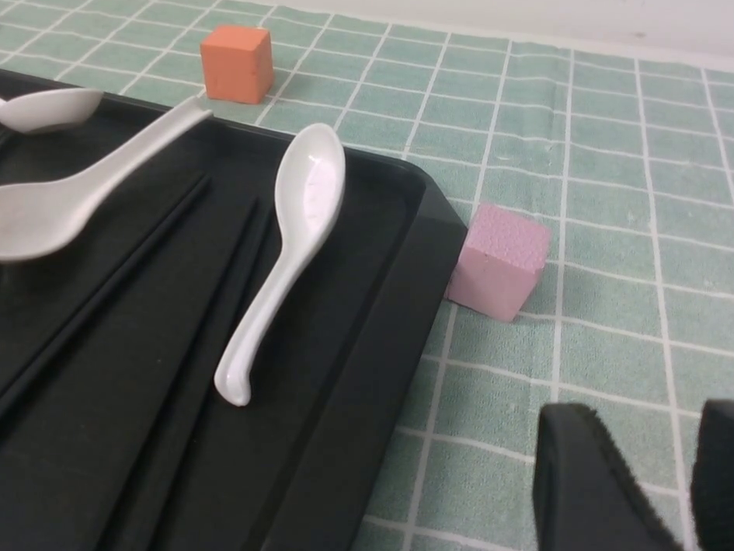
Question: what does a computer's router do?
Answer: passes data between networks

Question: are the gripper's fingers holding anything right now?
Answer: no, there's nothing between the parts of the fingers you can see.

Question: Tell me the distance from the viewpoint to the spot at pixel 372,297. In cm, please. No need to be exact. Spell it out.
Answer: thirty-three centimetres

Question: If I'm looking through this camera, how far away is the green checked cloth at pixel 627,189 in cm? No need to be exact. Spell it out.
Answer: forty-one centimetres

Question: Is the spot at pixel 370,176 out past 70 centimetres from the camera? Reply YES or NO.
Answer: NO

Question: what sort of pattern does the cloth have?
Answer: it has a grid of thin white lines on green.

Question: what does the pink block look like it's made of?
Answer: it looks like some kind of foam or sponge.

